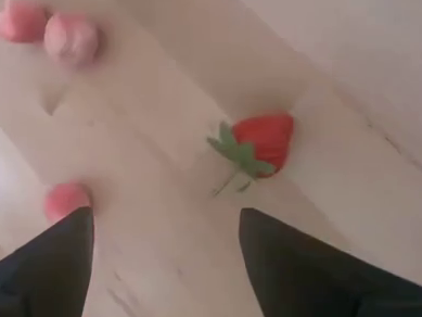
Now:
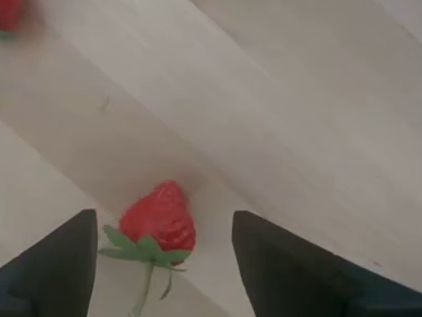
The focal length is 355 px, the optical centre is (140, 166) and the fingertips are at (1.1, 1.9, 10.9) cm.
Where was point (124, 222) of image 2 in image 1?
[235, 128]
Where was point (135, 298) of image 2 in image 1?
[217, 183]
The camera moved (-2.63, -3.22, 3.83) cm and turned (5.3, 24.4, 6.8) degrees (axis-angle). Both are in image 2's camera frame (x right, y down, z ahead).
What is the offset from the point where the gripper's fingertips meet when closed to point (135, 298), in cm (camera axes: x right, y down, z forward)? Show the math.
In image 1: (217, 183)
Lens distortion: small
Corrected for the turn = (217, 183) rotated by (-5.3, -24.4, -6.8) degrees = (67, 216)
Parallax in y = 216 - 298 = -82 px
Pixels from centre = 216 - 166 = 50 px
Depth = (focal length * move down - pixels from centre * move ahead) / parallax = (355 * (-3.22) - 50 * 3.83) / (-82) = (-1143.1 - 191.5) / (-82) = -1334.6 / (-82) = 16.3 cm
Right of the camera = (x - centre x) * depth / focal length = (135 - 140) * 16.3 / 355 = -0.2 cm
Down from the camera = (y - centre y) * depth / focal length = (298 - 166) * 16.3 / 355 = 6.1 cm
Offset = (right, down, depth) - fingertips = (-0.2, 6.1, 16.3) - (1.1, 1.9, 10.9) = (-1.3, 4.2, 5.4) cm
Is that point where the fingertips would close? no
